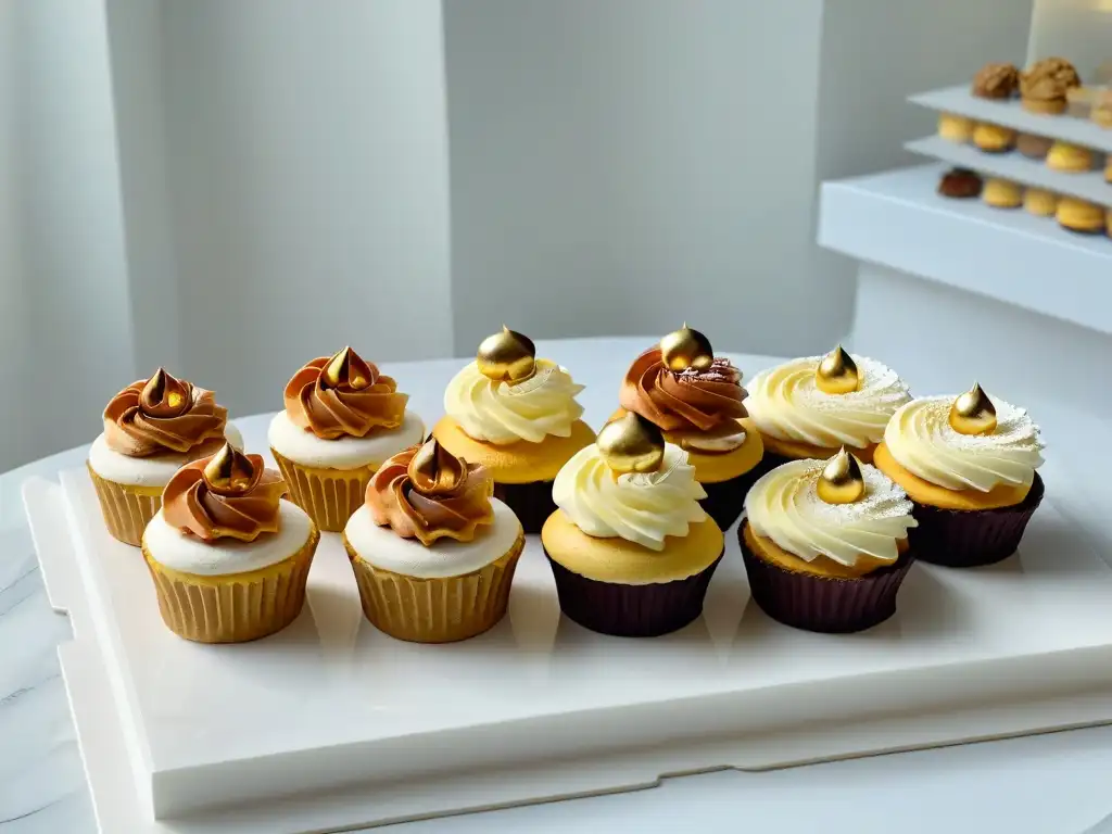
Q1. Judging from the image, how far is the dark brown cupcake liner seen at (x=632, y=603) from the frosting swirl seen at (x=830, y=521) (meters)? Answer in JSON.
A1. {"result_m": 0.085}

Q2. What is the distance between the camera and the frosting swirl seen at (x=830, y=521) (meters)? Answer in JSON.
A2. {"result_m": 0.865}

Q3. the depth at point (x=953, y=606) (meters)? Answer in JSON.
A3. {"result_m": 0.892}

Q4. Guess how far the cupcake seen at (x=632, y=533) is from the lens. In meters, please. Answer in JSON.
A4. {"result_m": 0.860}

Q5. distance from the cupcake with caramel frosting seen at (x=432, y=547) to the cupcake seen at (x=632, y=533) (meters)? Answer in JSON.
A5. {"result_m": 0.078}

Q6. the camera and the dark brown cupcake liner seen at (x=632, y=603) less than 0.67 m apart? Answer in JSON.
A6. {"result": false}

